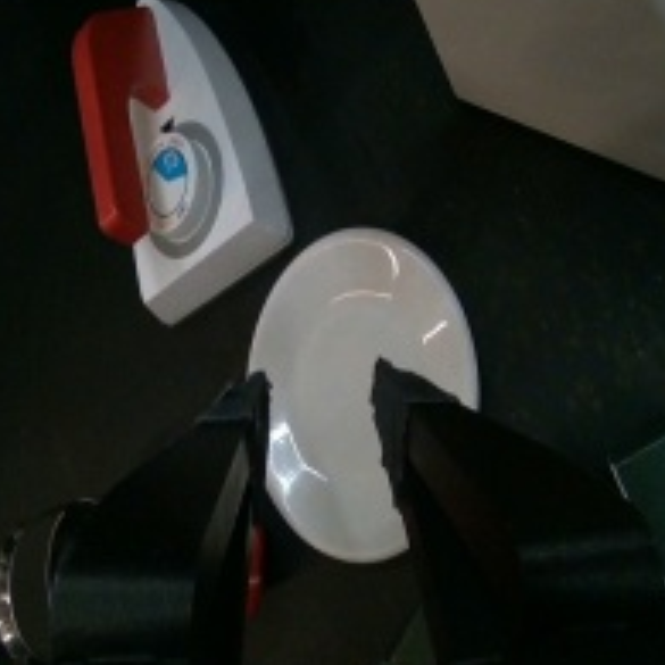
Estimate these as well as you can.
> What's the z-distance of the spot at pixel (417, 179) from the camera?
25.0 centimeters
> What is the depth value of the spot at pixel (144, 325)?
32.6 centimeters
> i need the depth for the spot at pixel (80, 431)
34.7 centimeters
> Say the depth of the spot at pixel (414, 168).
25.1 centimeters
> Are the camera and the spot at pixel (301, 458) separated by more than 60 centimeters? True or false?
false
